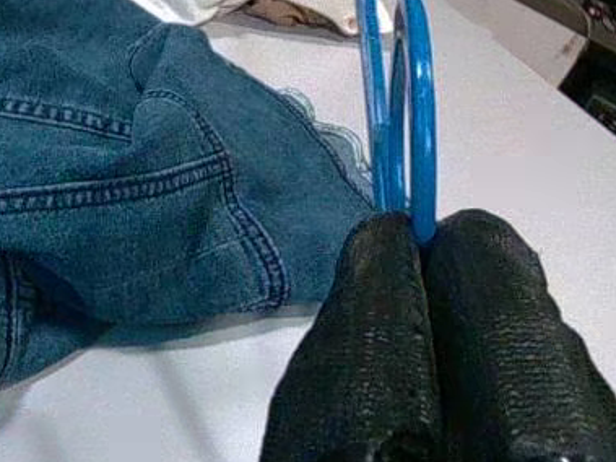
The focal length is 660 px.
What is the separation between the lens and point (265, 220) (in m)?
0.321

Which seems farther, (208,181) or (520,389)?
(208,181)

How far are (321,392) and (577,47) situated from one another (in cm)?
143.1

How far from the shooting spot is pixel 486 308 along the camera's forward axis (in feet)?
0.227

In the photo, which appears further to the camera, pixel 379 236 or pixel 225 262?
pixel 225 262

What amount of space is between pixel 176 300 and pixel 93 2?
23.8 centimetres

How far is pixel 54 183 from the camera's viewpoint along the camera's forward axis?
0.242 m

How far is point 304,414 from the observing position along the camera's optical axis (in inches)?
2.48

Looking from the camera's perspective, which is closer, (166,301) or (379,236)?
(379,236)

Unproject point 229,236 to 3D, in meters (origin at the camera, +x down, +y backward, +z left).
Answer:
(0.002, -0.291, 0.033)

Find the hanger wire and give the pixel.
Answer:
(402, 101)

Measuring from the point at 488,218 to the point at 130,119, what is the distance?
10.32 inches

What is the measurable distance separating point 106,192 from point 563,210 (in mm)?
368

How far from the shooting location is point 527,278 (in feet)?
0.244

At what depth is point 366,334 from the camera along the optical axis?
0.217ft

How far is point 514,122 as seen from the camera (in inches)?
22.87

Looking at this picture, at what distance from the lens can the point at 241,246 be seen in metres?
0.293

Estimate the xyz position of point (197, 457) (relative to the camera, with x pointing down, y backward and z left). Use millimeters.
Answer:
(85, -260, 41)
